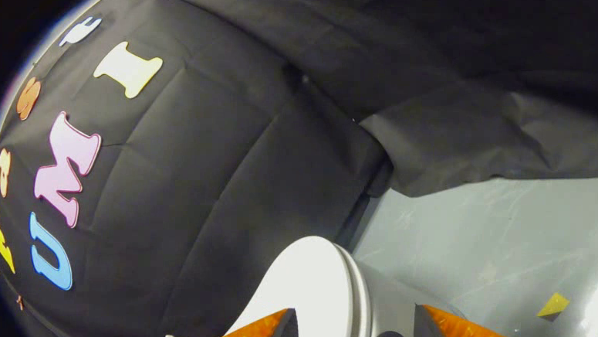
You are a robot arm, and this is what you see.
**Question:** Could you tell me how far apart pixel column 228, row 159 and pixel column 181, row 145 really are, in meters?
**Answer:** The segment joining pixel column 228, row 159 and pixel column 181, row 145 has a length of 0.151 m.

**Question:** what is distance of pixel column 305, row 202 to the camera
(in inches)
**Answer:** The z-distance from the camera to pixel column 305, row 202 is 30.8 in.

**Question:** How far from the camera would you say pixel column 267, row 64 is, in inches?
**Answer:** From the lens, pixel column 267, row 64 is about 28.5 in away.

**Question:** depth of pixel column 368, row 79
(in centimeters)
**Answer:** The estimated depth of pixel column 368, row 79 from the camera is 65.9 cm.

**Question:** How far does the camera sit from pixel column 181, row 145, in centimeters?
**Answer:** Pixel column 181, row 145 sits 67.4 cm from the camera.

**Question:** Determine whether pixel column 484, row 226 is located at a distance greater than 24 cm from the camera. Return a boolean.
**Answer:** True

